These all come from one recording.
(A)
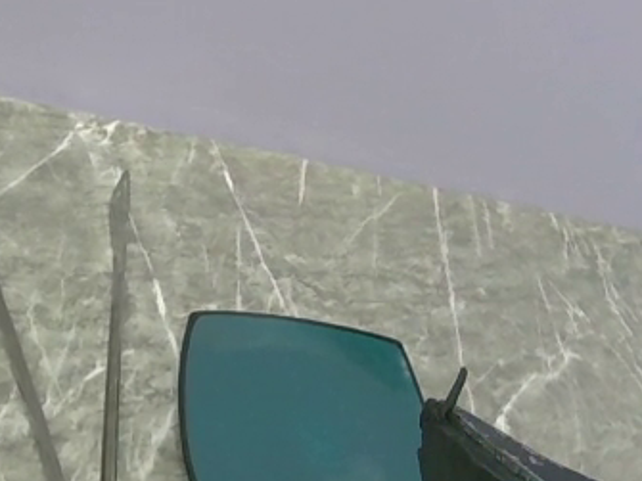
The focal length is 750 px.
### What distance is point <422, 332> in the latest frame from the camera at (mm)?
about 619 mm

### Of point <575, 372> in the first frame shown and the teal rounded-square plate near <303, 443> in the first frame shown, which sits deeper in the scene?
point <575, 372> in the first frame shown

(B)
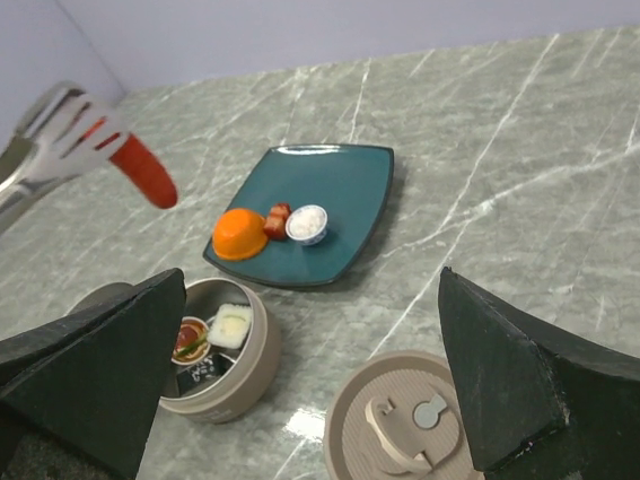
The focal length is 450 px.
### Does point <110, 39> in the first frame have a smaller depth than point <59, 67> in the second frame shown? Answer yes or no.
yes

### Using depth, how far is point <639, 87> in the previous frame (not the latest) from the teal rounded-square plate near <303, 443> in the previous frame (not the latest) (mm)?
about 498 mm

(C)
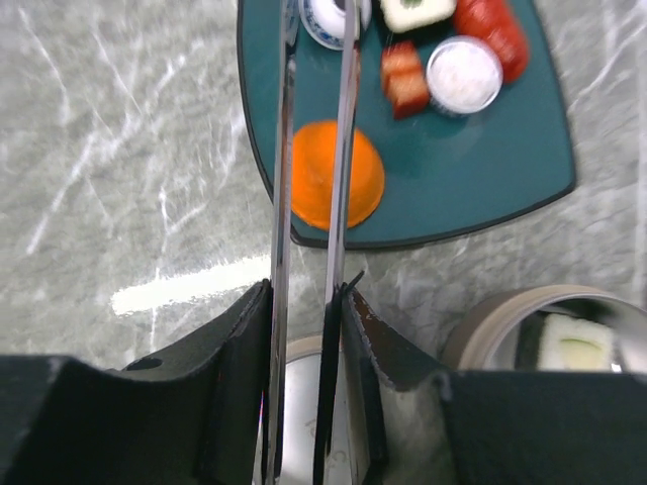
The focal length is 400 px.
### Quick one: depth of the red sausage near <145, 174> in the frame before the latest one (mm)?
about 348 mm

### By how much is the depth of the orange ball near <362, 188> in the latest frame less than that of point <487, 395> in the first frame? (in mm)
399 mm

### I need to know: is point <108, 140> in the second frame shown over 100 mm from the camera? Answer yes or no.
yes

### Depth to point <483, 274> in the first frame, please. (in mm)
about 716 mm

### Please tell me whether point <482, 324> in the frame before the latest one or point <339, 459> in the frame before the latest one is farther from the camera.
point <339, 459> in the frame before the latest one

